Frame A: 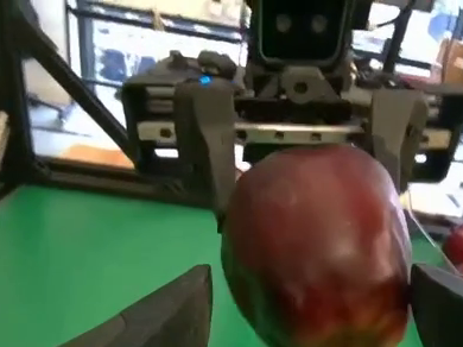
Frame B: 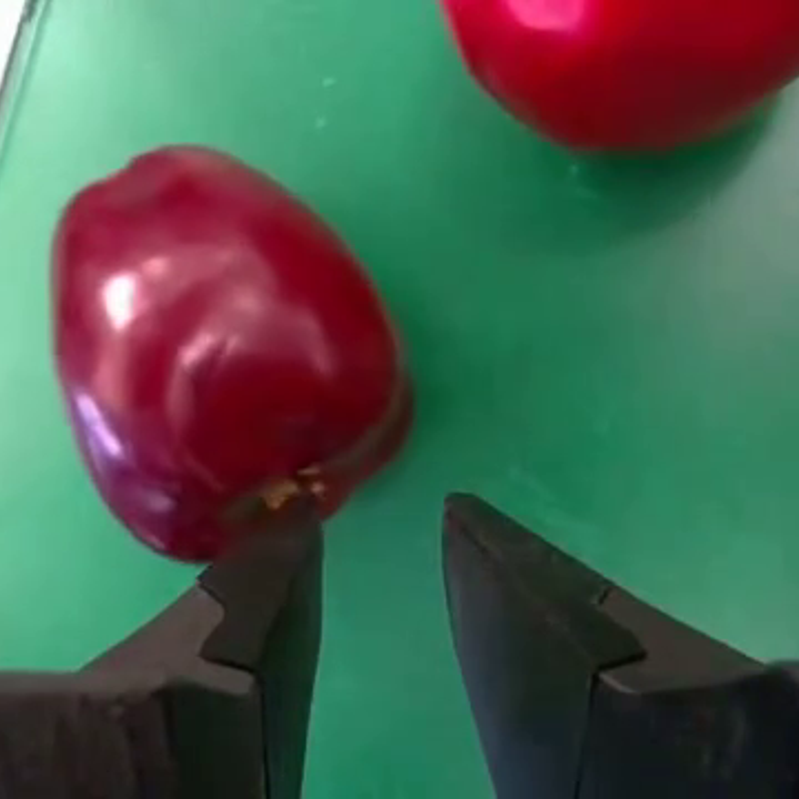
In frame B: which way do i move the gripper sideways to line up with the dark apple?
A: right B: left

B

